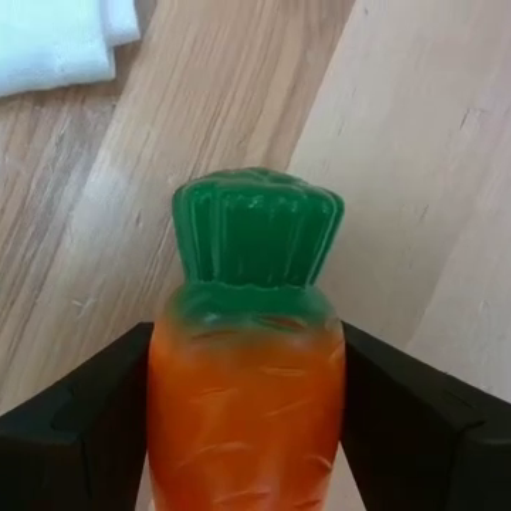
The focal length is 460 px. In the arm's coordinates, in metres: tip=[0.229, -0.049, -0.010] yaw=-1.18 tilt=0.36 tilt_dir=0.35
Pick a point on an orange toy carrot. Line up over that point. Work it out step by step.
Orange toy carrot: at (246, 383)
Where the gripper would land: (235, 340)
Offset right in the picture ≈ -0.001 m
Offset up in the picture ≈ -0.003 m
Picture right, in the arm's axes = (cos(yaw), sin(yaw)) = (cos(-1.18), sin(-1.18)) = (0.381, -0.925)
Picture up, in the arm's axes = (-sin(yaw), cos(yaw)) = (0.925, 0.381)
Move = offset right × picture right + offset up × picture up = -0.001 × (0.381, -0.925) + (-0.003) × (0.925, 0.381) = (-0.003, 0.000) m
New position = tip + move = (0.229, -0.049) + (-0.003, 0.000) = (0.226, -0.049) m
Length of the move = √((-0.003)² + 0.000²) = 0.003 m
Lined up already (within 0.02 m)? 0.003 < 0.02, so yes
